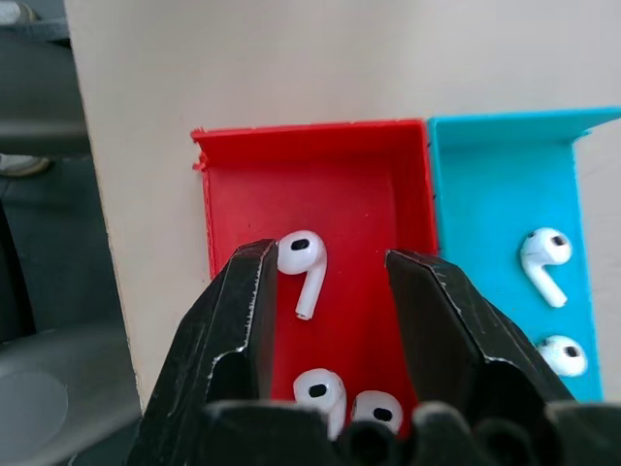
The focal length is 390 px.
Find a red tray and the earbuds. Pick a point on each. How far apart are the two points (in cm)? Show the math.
Red tray: at (359, 193), depth ~ 14.7 cm
Earbuds: at (302, 267), depth ~ 13.5 cm
Difference in the image plane ~ 3.5 cm
Depth difference = 14.7 - 13.5 = 1.2 cm
Straight-line distance = sqrt(difference in the image plane**2 + depth difference**2) = sqrt(3.5**2 + 1.2**2) = 3.7 cm
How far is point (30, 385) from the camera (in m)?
0.231
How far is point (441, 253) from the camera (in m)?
0.123
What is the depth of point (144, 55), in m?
0.145
